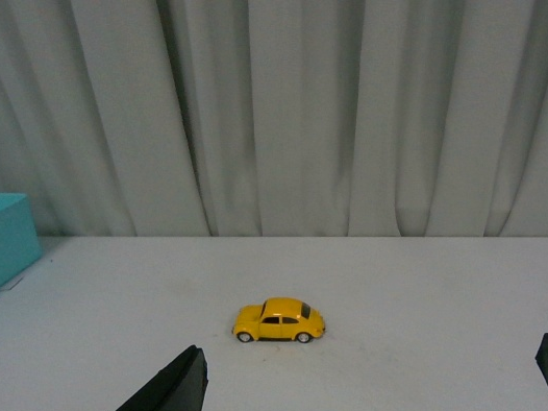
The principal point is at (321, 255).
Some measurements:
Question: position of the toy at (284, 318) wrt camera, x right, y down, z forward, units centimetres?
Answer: (-4.0, 7.0, 45.8)

